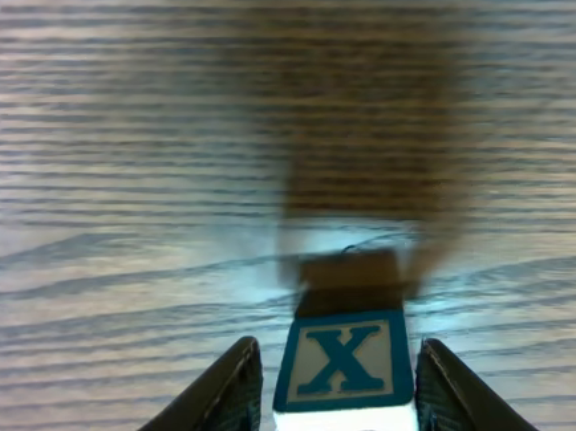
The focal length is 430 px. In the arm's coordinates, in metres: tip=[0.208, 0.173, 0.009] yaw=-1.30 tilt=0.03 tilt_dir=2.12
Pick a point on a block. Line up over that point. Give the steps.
Block: at (345, 389)
Going straight down, the gripper lands at: (336, 361)
Offset right in the picture: about 0.003 m
Offset up in the picture: about -0.002 m
Picture right, in the arm's axes = (cos(yaw), sin(yaw)) = (cos(-1.30), sin(-1.30)) = (0.267, -0.964)
Picture up, in the arm's axes = (-sin(yaw), cos(yaw)) = (0.964, 0.267)
Move = offset right * picture right + offset up * picture up = 0.003 * (0.267, -0.964) + (-0.002) * (0.964, 0.267) = (-0.001, -0.003) m
Target = tip + move = (0.208, 0.173) + (-0.001, -0.003) = (0.207, 0.170) m
Length of the move = sqrt((-0.001)^2 + (-0.003)^2) = 0.003 m
Already lined up (within 0.02 m)? 0.003 < 0.02, so yes
